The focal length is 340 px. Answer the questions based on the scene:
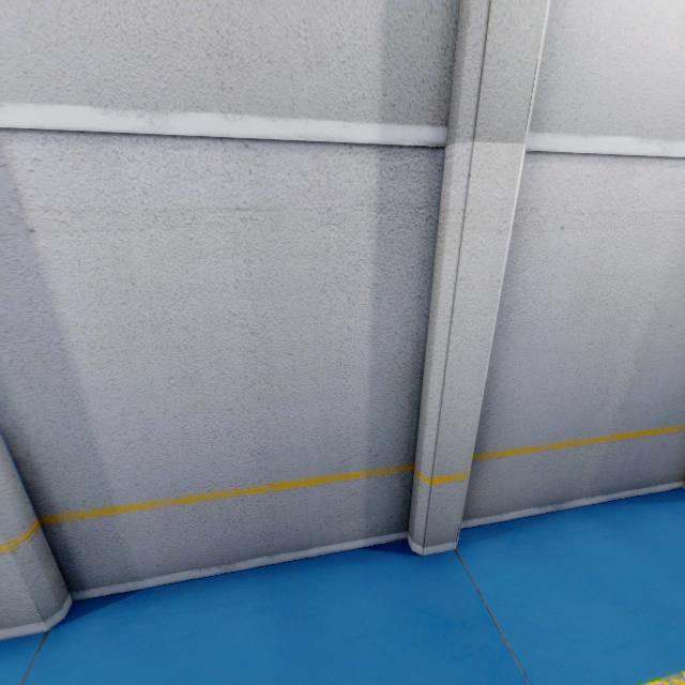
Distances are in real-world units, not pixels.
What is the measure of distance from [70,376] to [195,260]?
51.5 inches

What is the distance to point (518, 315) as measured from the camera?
321 centimetres

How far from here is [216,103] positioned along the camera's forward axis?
2184mm

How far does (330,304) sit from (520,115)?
1.88 metres

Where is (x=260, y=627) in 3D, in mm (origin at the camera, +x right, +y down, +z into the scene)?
(-747, 2603, 3125)

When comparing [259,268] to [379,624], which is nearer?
[259,268]

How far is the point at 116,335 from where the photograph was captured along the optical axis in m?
2.55

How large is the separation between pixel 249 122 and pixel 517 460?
4153 mm

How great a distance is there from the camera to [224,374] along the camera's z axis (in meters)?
2.83

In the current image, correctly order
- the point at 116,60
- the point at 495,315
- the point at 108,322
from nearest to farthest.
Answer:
the point at 116,60, the point at 108,322, the point at 495,315

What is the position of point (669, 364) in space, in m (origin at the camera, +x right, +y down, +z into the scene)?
(3.67, 0.25, 3.85)

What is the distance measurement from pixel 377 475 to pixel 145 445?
219cm

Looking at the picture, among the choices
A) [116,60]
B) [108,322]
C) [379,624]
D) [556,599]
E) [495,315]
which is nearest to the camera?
[116,60]

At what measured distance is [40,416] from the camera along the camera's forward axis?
265 centimetres

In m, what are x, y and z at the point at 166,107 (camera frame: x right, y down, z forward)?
(-1.10, -1.47, 2.14)

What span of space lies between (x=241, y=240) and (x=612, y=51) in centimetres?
310

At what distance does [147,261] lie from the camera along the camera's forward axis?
95.3 inches

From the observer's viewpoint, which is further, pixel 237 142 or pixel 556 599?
pixel 556 599

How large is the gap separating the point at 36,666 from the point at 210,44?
16.1 ft

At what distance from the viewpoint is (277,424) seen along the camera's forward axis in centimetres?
310

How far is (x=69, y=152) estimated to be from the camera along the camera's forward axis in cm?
212

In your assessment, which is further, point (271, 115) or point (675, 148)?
point (675, 148)

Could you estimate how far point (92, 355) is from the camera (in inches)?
101
